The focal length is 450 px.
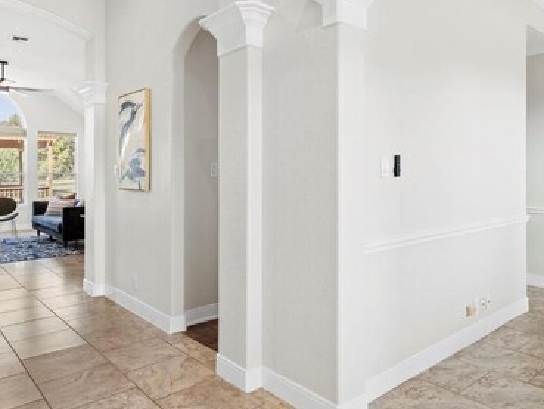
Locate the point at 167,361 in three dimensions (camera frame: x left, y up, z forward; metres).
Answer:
(0.72, -1.09, 3.19)

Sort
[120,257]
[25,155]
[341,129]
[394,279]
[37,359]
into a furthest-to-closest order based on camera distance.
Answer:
[25,155]
[120,257]
[37,359]
[394,279]
[341,129]

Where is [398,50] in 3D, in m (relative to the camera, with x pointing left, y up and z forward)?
(-0.79, 0.95, 2.68)

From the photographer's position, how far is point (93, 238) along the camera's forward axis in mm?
4716

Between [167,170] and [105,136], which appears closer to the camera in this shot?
[167,170]

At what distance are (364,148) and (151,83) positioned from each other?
2.30 m

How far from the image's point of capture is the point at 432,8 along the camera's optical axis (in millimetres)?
2895

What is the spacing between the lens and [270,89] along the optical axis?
2.62 metres

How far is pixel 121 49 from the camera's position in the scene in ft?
14.4

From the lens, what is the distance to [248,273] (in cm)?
270

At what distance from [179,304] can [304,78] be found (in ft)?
7.33

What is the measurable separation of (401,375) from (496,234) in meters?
1.58

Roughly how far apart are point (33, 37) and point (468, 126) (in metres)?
6.17

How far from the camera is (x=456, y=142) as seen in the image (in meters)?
3.15

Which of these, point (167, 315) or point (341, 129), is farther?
point (167, 315)

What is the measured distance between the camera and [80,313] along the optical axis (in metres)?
4.24

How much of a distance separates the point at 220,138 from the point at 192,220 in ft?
4.29

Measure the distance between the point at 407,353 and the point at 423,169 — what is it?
3.91ft

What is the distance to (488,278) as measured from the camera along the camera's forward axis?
3567 mm

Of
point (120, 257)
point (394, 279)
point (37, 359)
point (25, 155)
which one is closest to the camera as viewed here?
point (394, 279)

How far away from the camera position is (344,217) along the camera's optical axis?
227 cm

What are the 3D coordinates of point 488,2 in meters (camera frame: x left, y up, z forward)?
(-1.75, 1.63, 3.44)
